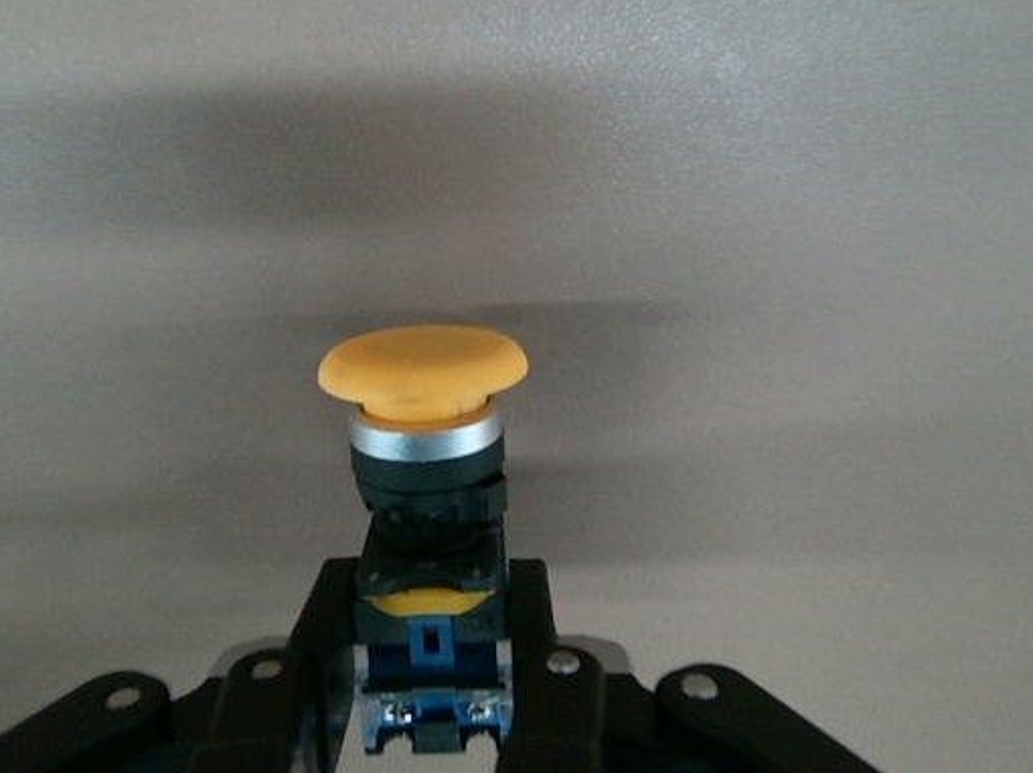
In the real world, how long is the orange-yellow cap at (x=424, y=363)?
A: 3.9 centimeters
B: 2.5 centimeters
A
